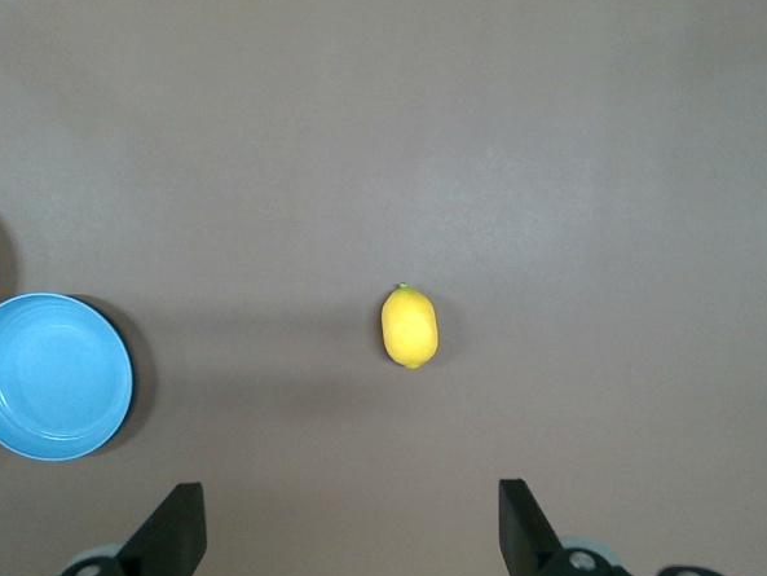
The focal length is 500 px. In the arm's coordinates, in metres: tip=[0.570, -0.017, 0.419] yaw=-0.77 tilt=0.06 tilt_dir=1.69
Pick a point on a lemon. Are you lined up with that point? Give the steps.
Lemon: pixel (410, 322)
Going straight down, the gripper lands at: (388, 332)
Gap right in the image ≈ 0.024 m
Gap up in the image ≈ 0.012 m
Image right, in the arm's axes = (cos(yaw), sin(yaw)) = (cos(-0.77), sin(-0.77)) = (0.718, -0.696)
Image up, in the arm's axes = (-sin(yaw), cos(yaw)) = (0.696, 0.718)
Move = gap right * image right + gap up * image up = 0.024 * (0.718, -0.696) + 0.012 * (0.696, 0.718) = (0.026, -0.008) m
Target = tip + move = (0.570, -0.017) + (0.026, -0.008) = (0.596, -0.025) m
Distance to move = sqrt(0.026^2 + (-0.008)^2) = 0.027 m
Lined up (within 0.02 m)? 0.027 >= 0.02, so no
